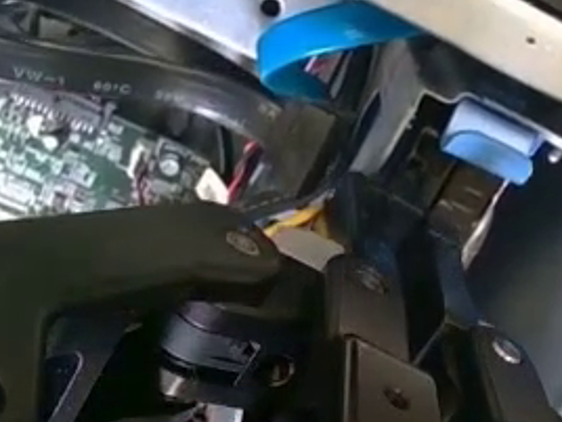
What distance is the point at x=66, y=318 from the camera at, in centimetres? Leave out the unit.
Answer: 8.9
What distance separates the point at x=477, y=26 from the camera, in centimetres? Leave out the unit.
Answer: 12.6
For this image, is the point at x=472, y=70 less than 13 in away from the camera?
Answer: yep
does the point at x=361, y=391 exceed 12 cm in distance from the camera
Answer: nope
